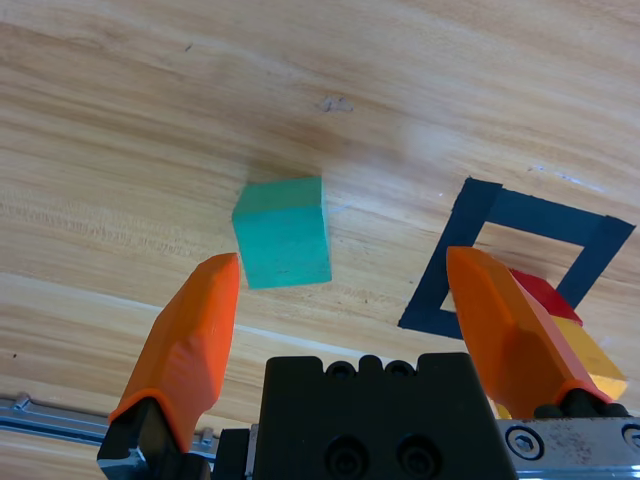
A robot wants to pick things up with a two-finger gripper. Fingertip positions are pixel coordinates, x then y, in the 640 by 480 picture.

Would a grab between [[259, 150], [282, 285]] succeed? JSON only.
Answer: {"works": true}

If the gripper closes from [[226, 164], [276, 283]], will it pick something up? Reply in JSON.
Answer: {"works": true}

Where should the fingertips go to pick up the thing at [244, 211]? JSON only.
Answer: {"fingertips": [[230, 229], [348, 215]]}

